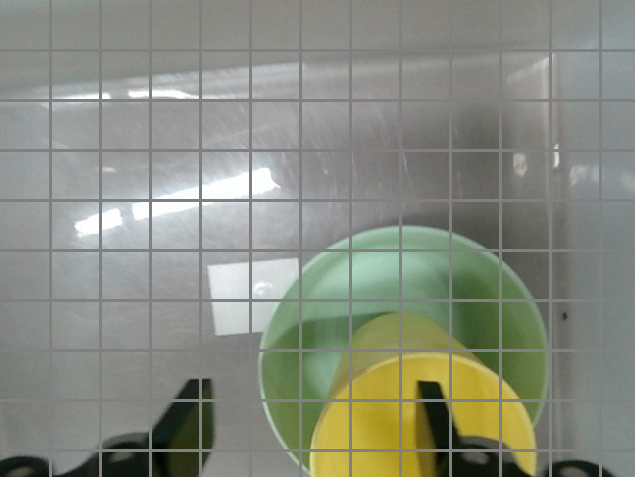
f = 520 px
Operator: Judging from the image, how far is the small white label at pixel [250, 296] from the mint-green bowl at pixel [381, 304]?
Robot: 65 millimeters
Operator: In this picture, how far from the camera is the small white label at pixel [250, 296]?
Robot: 259 millimeters
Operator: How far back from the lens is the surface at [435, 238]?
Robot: 226 millimeters
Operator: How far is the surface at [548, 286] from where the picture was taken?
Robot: 251 millimeters
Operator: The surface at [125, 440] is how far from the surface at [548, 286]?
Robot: 205 millimeters
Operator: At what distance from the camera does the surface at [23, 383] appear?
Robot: 270 millimeters
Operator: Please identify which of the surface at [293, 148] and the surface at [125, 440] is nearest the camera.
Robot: the surface at [125, 440]
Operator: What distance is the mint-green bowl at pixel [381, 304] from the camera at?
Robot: 256 millimeters
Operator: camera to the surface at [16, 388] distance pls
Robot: 271 millimeters
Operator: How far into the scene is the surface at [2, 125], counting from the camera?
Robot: 255 millimeters
